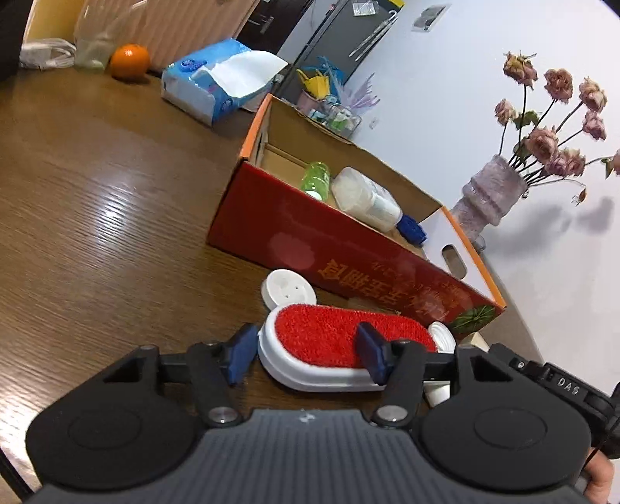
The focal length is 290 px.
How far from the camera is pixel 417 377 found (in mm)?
77

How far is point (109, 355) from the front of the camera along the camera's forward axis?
0.112 metres

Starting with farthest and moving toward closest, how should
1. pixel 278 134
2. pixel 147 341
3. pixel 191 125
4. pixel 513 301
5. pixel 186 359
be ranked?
pixel 513 301 > pixel 278 134 > pixel 191 125 > pixel 147 341 > pixel 186 359

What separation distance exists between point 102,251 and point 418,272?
0.760 feet

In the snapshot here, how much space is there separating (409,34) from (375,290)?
2.527m

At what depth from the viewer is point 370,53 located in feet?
7.706

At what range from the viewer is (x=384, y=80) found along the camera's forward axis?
188.5cm

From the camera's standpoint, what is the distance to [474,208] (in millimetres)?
636

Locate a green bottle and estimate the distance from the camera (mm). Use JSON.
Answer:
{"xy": [316, 179], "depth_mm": 308}

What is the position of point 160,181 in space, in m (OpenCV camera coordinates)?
(-0.125, -0.066, 0.217)

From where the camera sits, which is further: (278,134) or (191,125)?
(278,134)

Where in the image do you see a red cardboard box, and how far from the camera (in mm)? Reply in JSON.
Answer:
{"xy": [340, 247], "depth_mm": 205}

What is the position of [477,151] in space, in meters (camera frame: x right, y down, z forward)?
(0.685, -0.435, 0.971)

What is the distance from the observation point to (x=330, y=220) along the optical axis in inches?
7.34

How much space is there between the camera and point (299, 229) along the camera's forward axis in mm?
191

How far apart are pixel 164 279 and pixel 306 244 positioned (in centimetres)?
9.8

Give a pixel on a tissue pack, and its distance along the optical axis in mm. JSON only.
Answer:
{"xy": [205, 81], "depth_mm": 284}

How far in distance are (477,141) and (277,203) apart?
1171mm

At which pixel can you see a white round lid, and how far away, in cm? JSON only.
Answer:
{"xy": [289, 290], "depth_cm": 20.2}

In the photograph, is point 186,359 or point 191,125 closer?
point 186,359

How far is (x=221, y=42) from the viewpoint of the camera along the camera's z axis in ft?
1.073

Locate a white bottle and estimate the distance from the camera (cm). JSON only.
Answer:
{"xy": [364, 197], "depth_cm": 34.2}

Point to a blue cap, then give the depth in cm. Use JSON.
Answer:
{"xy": [412, 228], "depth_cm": 43.0}
